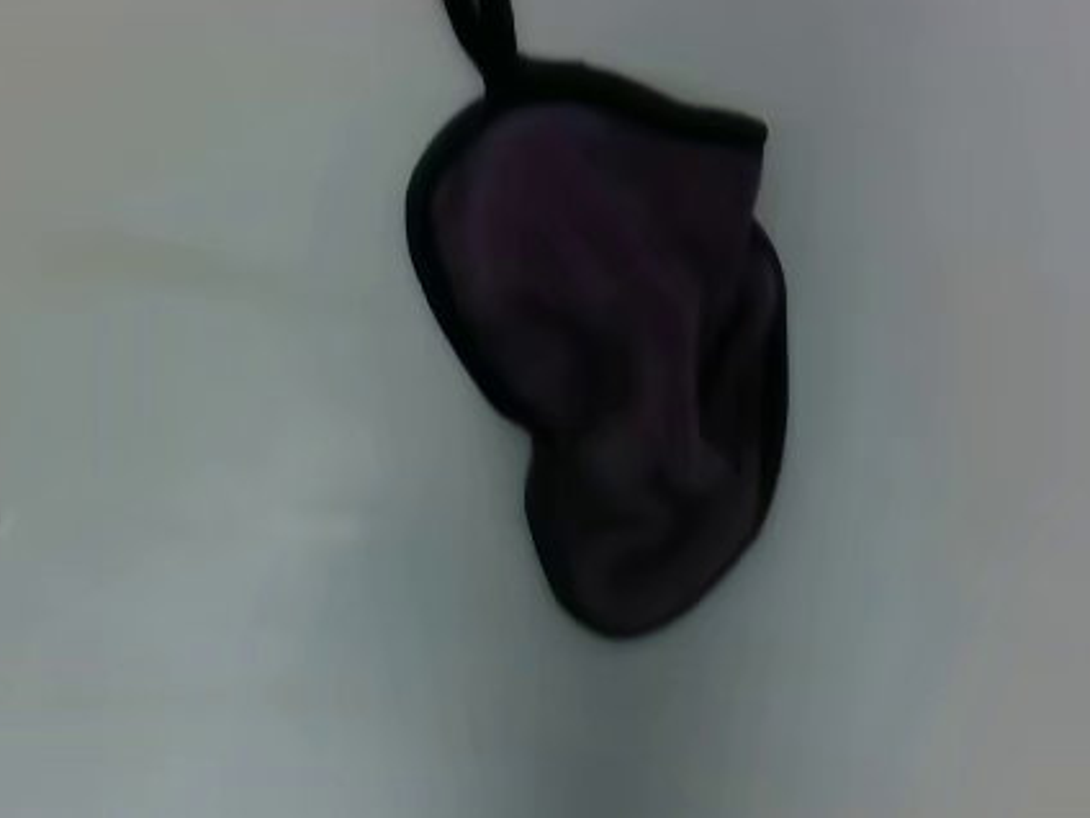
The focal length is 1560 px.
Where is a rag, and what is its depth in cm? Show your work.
Location: (613, 371)
Opposite edges: (587, 66), (613, 637)
Size in the image = sqrt((613 - 587)^2 + (637 - 66)^2) = 572 px
Actual size: about 16.9 cm
Distance from the camera = focal length * actual size / size in the image = 1560 * 16.9 / 572 = 46.1 cm
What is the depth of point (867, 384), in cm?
47.9
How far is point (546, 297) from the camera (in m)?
0.457
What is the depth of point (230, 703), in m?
0.482
